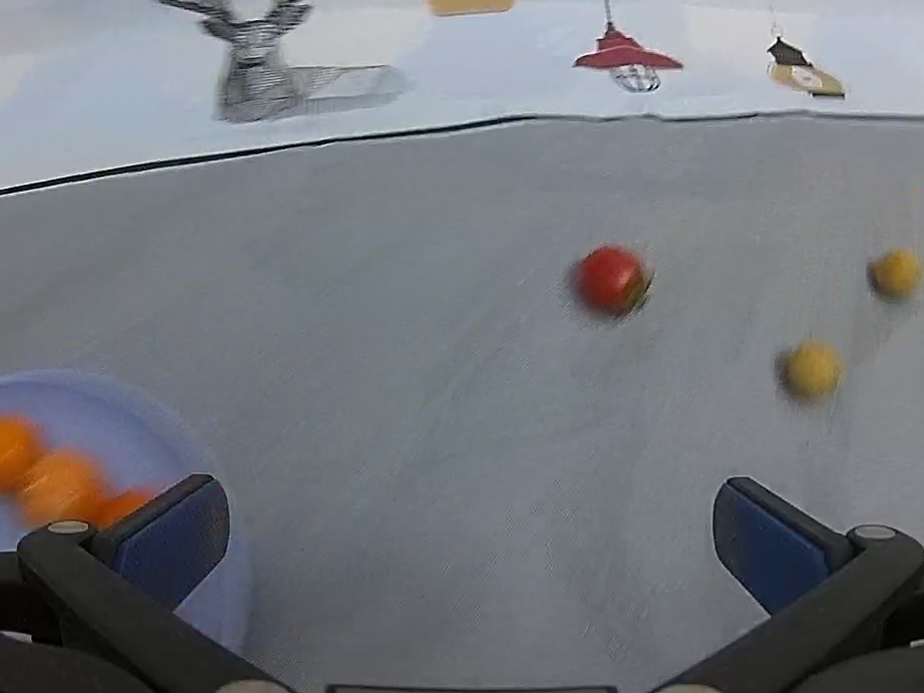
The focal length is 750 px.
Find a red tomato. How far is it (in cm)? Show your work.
Location: (610, 278)
Opposite edges: (577, 265), (645, 293)
Size in pixels = √((645 − 577)² + (293 − 265)²) = 74 px
True size ≈ 3.5 cm
Depth = focal length × true size ÷ size in pixels = 750 × 3.5 ÷ 74 = 35.5 cm
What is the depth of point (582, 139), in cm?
43.2
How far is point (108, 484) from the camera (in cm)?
26.2
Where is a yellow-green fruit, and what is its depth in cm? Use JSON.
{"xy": [811, 368], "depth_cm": 31.9}
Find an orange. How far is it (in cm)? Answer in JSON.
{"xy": [4, 445], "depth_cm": 25.6}
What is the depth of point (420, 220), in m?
0.384
